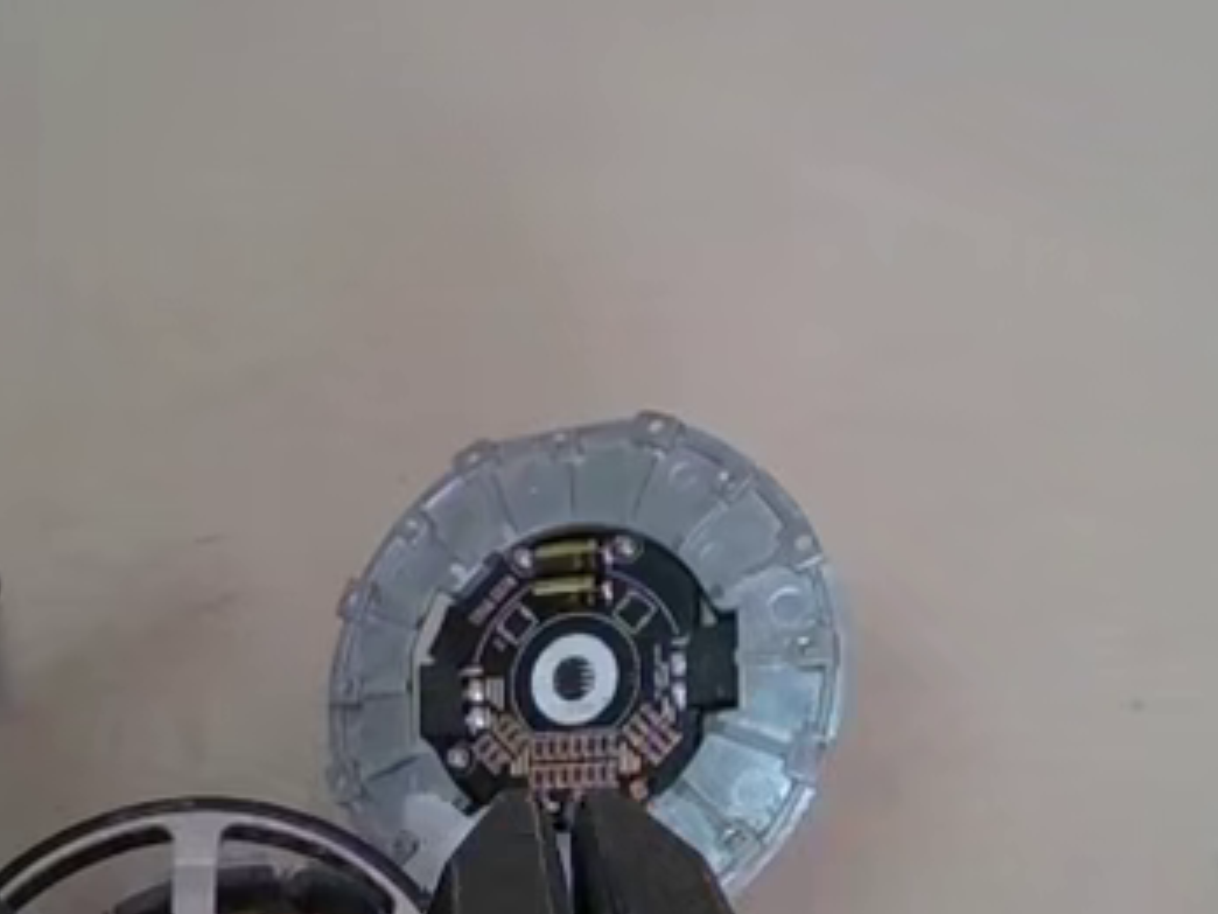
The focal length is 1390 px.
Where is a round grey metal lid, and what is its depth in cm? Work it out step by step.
Pixel: (652, 485)
Edges: (342, 640), (842, 658)
Size in pixels = √((842 − 342)² + (658 − 640)²) = 500 px
Actual size ≈ 8.6 cm
Distance = focal length × actual size / size in pixels = 1390 × 8.6 / 500 = 23.9 cm
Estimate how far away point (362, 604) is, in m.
0.25
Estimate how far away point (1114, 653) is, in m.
0.27
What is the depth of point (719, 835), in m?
0.21
